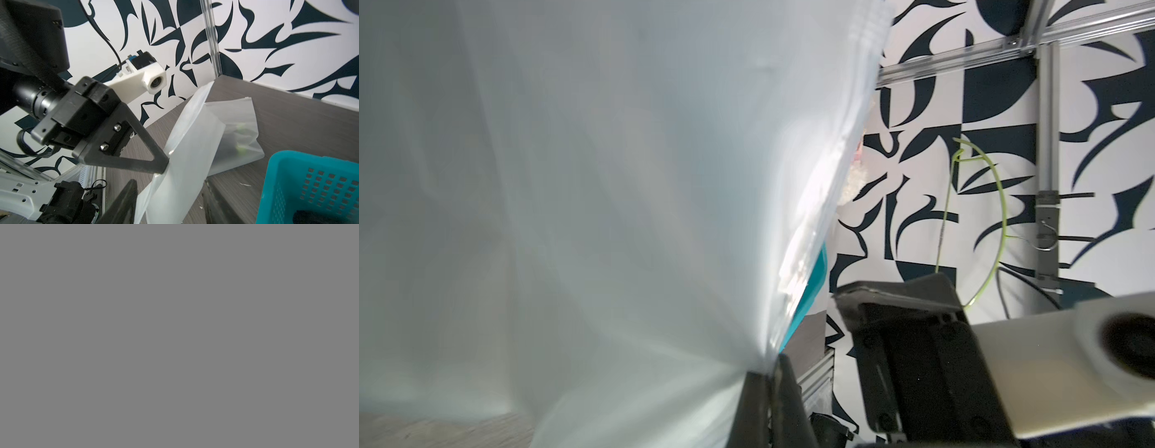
Q1. Are the gripper fingertips closer than 20 cm to the teal basket at pixel [311, 174]? Yes or no?
A1. No

